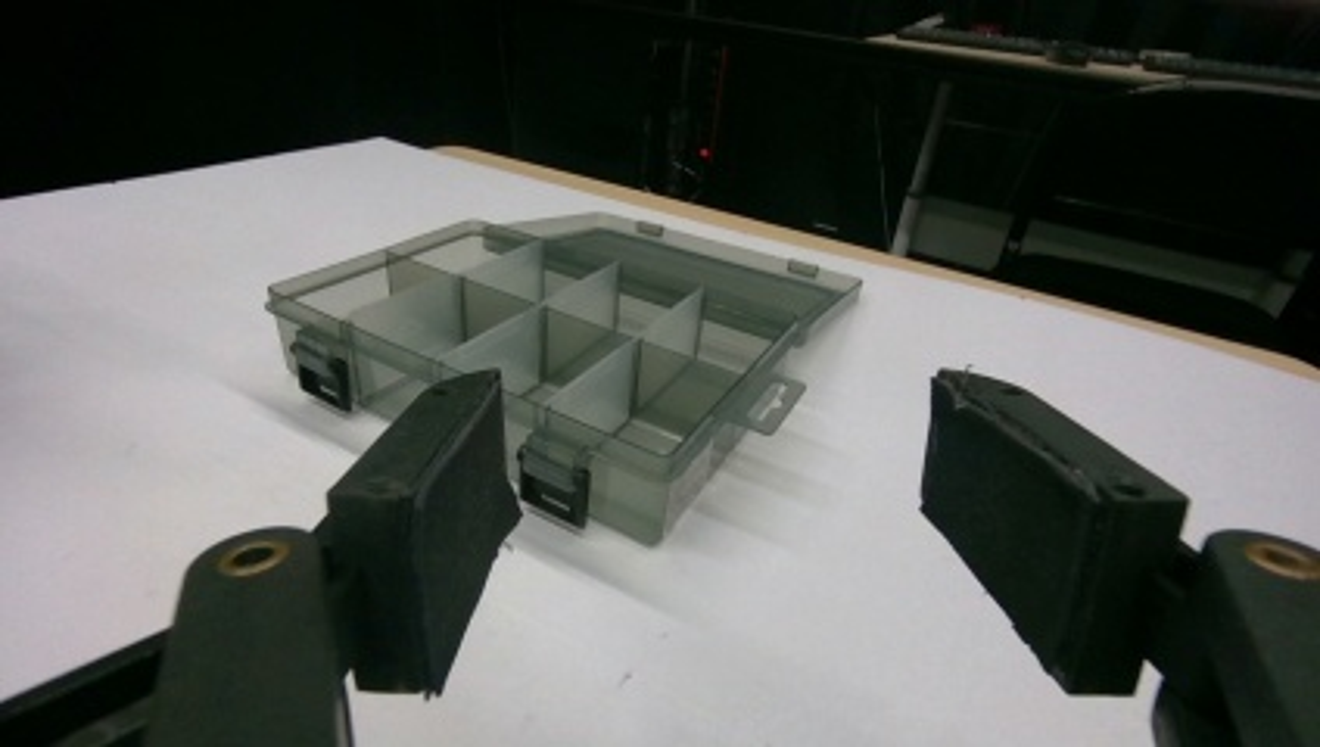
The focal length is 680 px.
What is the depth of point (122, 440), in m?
0.256
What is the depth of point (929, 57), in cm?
118.8
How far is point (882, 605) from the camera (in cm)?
22.3
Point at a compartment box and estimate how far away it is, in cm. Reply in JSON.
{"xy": [667, 328], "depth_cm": 30.2}
